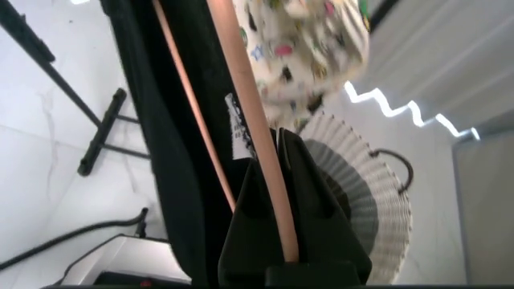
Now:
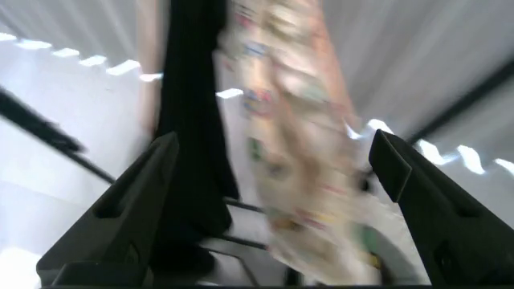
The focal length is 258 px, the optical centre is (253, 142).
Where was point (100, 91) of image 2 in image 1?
[60, 22]
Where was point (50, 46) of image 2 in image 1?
out of view
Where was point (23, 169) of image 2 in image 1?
out of view
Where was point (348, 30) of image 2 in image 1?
out of view
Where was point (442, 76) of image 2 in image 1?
[400, 27]
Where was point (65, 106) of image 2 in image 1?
hidden
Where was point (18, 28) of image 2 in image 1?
out of view
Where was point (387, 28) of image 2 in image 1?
out of view
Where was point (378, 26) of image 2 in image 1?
out of view
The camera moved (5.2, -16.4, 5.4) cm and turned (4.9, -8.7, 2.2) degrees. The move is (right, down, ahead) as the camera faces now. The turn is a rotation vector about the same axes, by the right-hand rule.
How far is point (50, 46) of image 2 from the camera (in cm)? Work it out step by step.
Match in image 1: out of view, so can't triangulate
Estimated depth ≈ 130.5 cm
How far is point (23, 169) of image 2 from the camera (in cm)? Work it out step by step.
Match in image 1: out of view, so can't triangulate
Estimated depth ≈ 113.3 cm
